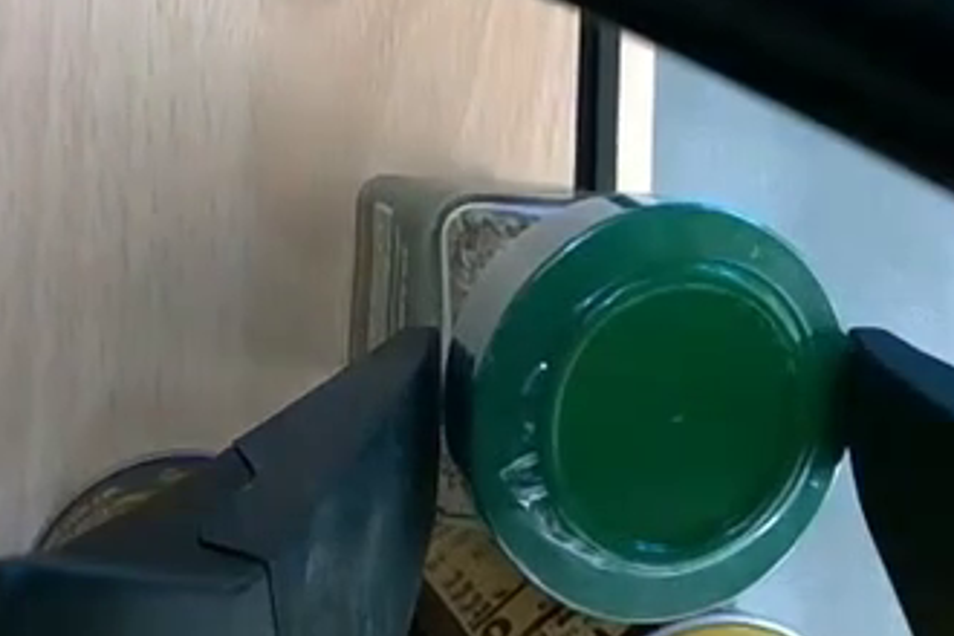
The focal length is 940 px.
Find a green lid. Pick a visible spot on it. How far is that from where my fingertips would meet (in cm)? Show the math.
Where the fingertips would meet: at (645, 365), depth: about 10.9 cm
Green lid: at (651, 449), depth: about 9.5 cm
Forward = object depth - fingertip depth = 9.5 - 10.9 = -1.4 cm
Right of the fingertips: about -0.1 cm
Down from the fingertips: about 0.6 cm
Straight-line distance = sqrt(forward^2 + right^2 + down^2) = sqrt((-1.4)^2 + (-0.1)^2 + 0.6^2) = 1.5 cm
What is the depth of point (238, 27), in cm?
17.8
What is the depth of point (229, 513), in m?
0.063
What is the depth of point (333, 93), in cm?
18.7
